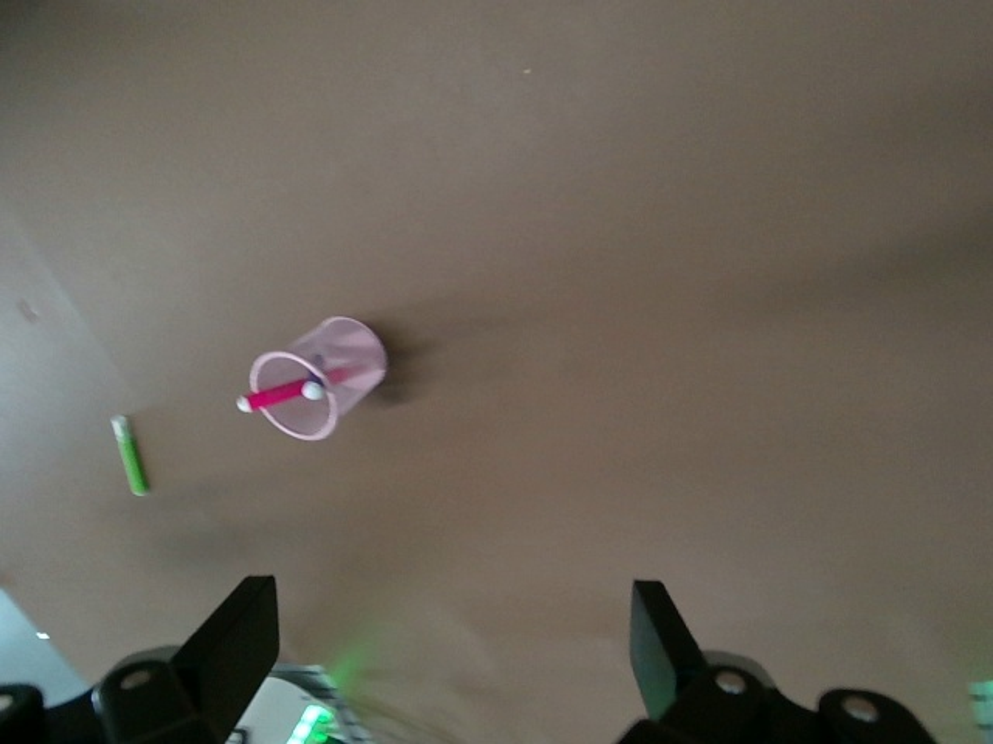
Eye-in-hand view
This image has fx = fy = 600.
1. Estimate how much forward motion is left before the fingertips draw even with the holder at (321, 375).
367 millimeters
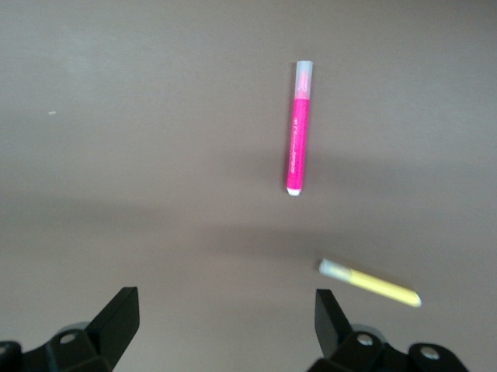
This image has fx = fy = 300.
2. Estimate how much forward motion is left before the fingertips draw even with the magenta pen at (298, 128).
147 millimeters
